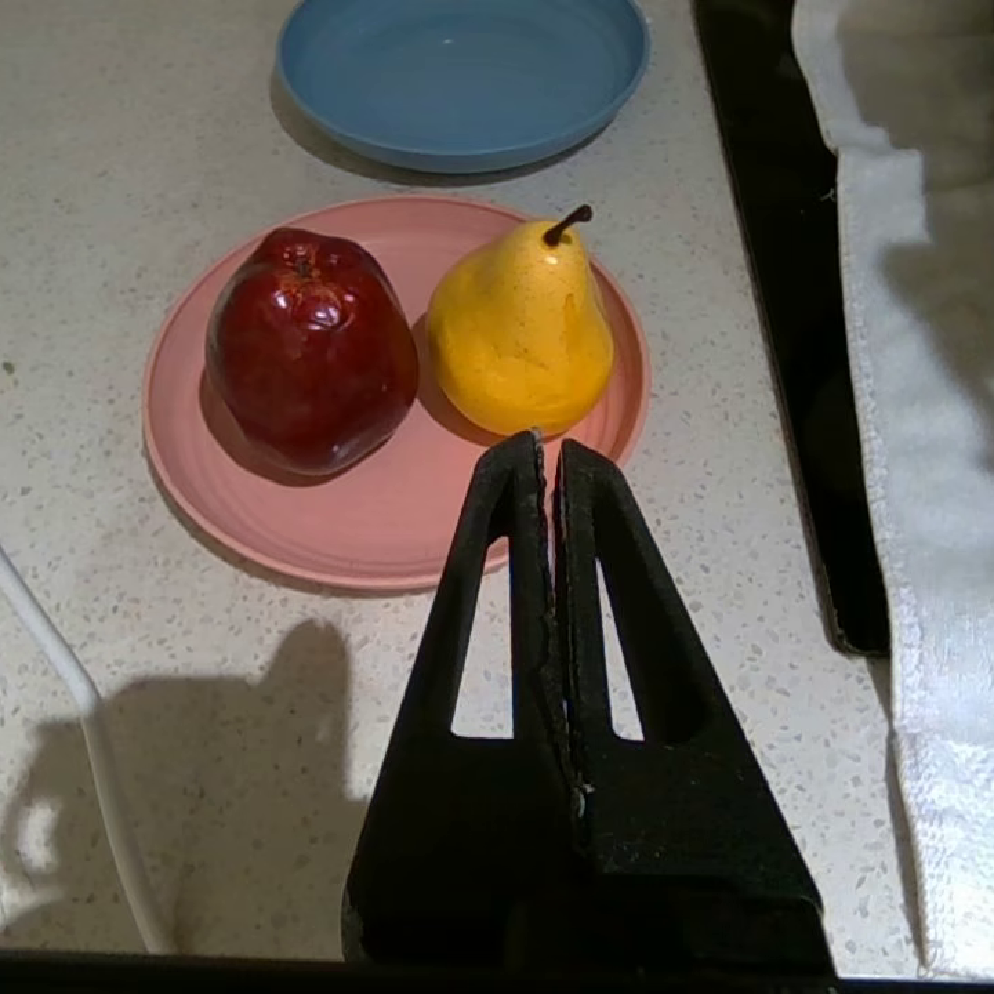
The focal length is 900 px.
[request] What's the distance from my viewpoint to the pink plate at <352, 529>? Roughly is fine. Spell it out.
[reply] thirty-four centimetres
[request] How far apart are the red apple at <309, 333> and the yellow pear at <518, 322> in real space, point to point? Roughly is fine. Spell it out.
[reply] seven centimetres
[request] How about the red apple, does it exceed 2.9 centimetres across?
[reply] yes
